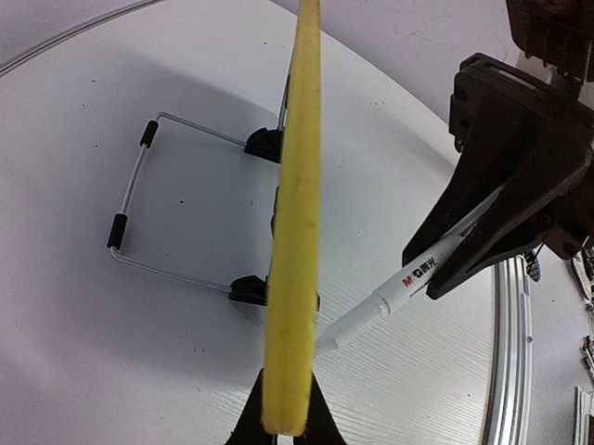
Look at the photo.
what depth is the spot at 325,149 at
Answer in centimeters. 38.1cm.
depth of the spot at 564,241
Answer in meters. 0.113m.
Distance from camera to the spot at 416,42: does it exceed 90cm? No.
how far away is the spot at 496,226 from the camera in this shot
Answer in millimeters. 95mm.
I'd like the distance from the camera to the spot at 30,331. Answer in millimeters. 160mm.
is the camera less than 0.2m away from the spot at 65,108 No.
